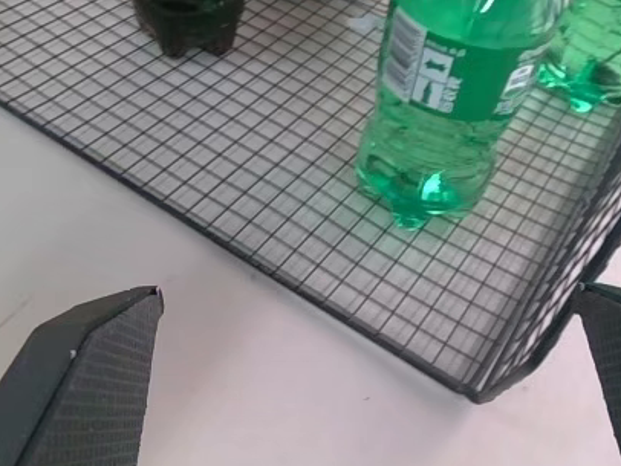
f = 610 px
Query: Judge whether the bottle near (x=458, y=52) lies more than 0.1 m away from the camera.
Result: yes
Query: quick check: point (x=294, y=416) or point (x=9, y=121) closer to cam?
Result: point (x=294, y=416)
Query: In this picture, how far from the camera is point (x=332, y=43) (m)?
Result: about 0.376 m
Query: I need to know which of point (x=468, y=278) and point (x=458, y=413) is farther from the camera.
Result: point (x=468, y=278)
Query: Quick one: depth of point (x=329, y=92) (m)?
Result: about 0.347 m
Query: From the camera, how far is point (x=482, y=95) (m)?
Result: about 0.230 m
